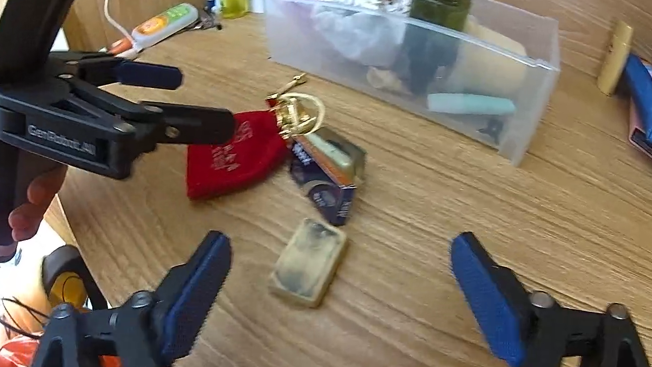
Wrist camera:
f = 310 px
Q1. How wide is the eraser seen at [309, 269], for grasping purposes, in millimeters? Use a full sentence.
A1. A gripper closing on the eraser seen at [309, 269] needs an opening of about 26 mm.

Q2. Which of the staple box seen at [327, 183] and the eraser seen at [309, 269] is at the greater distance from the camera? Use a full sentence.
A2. Between the eraser seen at [309, 269] and the staple box seen at [327, 183], the one that lies farther from the camera is the staple box.

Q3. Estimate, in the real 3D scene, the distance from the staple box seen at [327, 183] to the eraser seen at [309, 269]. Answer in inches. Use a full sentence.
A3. The real-world distance between the staple box seen at [327, 183] and the eraser seen at [309, 269] is approximately 1.8 in.

